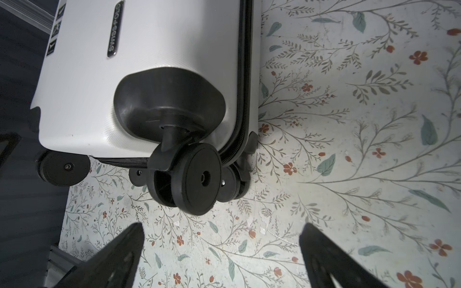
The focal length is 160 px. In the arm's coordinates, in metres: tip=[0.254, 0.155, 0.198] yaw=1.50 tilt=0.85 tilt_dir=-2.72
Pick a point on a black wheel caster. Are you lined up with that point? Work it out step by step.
Black wheel caster: at (138, 174)
Spot straight below the gripper: (276, 202)
Gap right in the picture ≈ -0.281 m
Gap up in the picture ≈ 0.048 m
Picture right, in the arm's axes = (cos(yaw), sin(yaw)) = (cos(1.50), sin(1.50)) = (0.071, 0.997)
Picture up, in the arm's axes = (-sin(yaw), cos(yaw)) = (-0.997, 0.071)
Move = gap right × picture right + gap up × picture up = -0.281 × (0.071, 0.997) + 0.048 × (-0.997, 0.071) = (-0.068, -0.277) m
Goal = tip + move = (0.254, 0.155) + (-0.068, -0.277) = (0.186, -0.122) m
Length of the move = √((-0.068)² + (-0.277)²) = 0.285 m
Lined up (within 0.02 m)? 0.285 ≥ 0.02, so no
